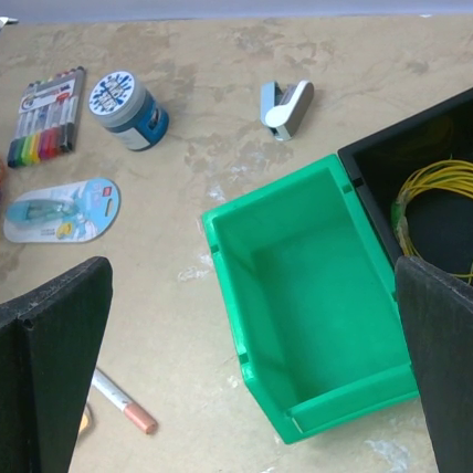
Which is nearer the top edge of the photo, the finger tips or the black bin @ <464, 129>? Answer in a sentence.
The black bin @ <464, 129> is nearer the top of the photo than the finger tips.
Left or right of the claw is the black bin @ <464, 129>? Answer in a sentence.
To bring the tool in line with the black bin @ <464, 129>, nudge it right.
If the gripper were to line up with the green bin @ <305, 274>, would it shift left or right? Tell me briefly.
Measured against the claw, the green bin @ <305, 274> lies right.
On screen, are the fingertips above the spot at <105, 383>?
Yes.
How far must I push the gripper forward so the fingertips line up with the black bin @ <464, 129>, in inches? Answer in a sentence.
Projected onto the approach axis, the distance from the fingertips to the black bin @ <464, 129> comes to 8.3 inches.
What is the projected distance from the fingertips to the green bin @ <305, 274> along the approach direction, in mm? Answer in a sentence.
Ignoring sideways offset, the green bin @ <305, 274> is ahead of the fingertips along the tool axis by 142 millimetres.
